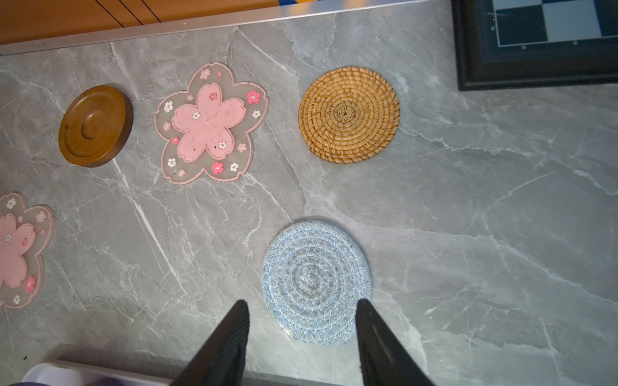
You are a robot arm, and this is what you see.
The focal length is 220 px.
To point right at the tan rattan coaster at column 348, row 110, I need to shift 5.4cm right and 5.1cm up.
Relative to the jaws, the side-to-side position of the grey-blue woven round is 1.6cm right.
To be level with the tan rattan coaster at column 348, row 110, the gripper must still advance 18.2cm.
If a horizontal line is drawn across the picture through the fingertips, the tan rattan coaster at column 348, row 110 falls above it.
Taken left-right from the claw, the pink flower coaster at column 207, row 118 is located 11.5cm left.
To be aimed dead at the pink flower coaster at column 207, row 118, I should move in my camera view up.
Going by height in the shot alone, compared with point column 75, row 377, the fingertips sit higher.
